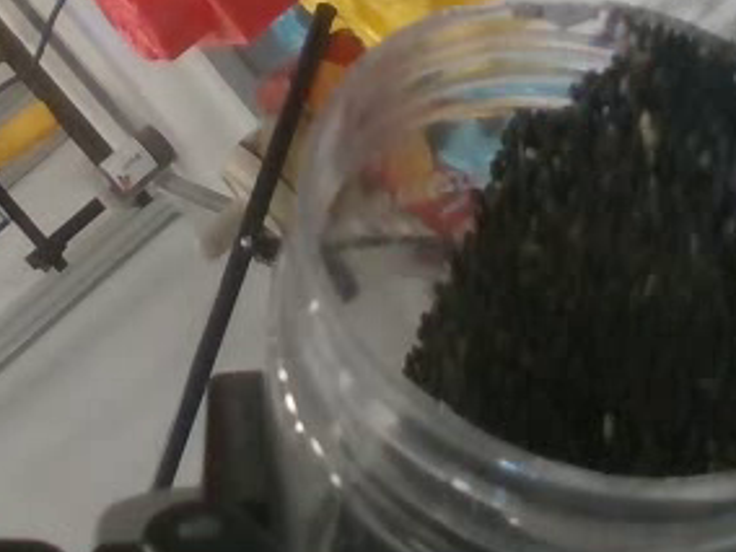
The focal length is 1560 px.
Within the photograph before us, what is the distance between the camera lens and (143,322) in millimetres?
2804

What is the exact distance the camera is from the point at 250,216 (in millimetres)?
1185

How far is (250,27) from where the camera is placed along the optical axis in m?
0.936

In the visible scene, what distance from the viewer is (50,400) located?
9.221ft

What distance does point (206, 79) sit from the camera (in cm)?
154.5

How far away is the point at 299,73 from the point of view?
1.185m

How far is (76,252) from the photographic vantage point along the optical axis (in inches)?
121.89

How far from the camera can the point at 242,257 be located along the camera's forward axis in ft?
3.882
